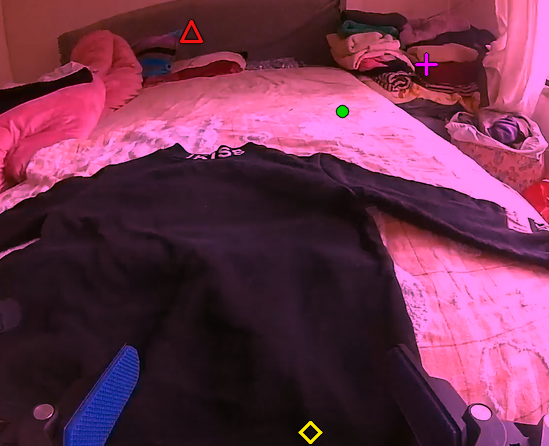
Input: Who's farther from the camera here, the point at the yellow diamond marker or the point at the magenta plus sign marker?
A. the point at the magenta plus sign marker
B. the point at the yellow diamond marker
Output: A
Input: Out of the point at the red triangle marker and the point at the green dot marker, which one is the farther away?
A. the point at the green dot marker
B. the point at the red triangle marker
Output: B
